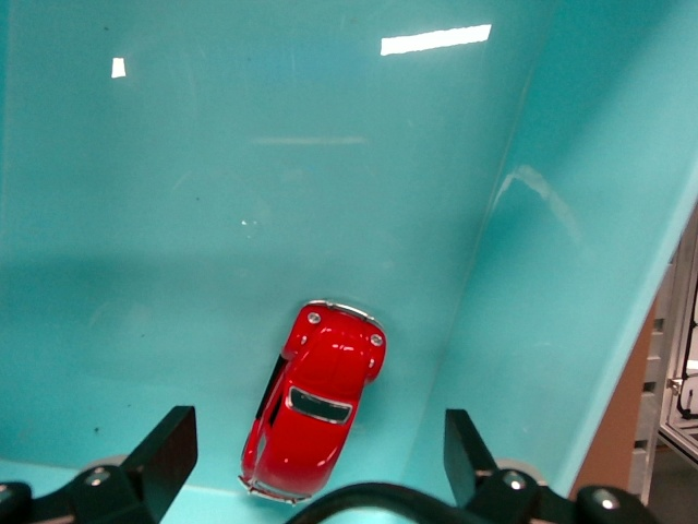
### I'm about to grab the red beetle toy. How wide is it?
~1.8in.

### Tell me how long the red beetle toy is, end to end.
~4.2in.

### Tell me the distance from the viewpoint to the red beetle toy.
~7.6in.

